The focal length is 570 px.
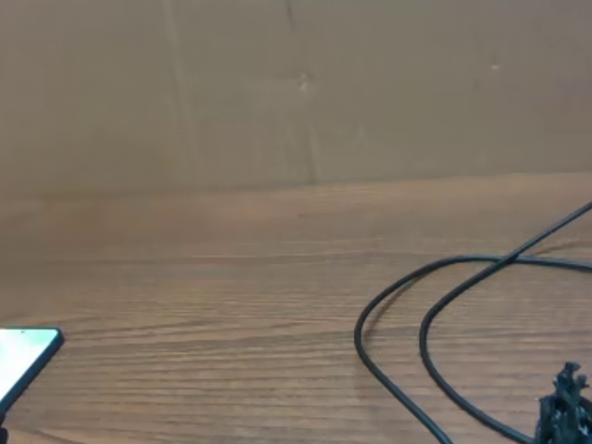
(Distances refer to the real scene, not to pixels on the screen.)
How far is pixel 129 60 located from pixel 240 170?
17.9cm

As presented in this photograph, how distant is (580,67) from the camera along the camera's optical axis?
542mm

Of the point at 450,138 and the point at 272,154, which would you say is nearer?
the point at 450,138

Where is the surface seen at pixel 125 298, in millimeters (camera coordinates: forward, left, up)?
(499, 150, -68)

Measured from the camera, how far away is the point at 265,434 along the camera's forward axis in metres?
0.339

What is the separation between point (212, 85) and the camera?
63.5 centimetres

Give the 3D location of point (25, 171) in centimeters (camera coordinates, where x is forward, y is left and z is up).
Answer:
(75.3, 36.7, 6.8)

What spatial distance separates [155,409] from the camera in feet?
1.211

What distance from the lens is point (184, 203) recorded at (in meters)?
0.667

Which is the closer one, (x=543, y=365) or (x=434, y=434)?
(x=434, y=434)

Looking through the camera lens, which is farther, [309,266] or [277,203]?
[277,203]

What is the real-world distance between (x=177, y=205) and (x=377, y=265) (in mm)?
280

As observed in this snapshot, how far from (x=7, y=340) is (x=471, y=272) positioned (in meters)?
0.373

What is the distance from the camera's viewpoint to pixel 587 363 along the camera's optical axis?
1.154ft

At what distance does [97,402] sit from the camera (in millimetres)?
384

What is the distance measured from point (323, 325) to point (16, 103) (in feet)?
1.722

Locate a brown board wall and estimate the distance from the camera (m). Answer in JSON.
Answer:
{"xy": [272, 37], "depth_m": 0.597}

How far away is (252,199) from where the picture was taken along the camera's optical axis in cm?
64.6
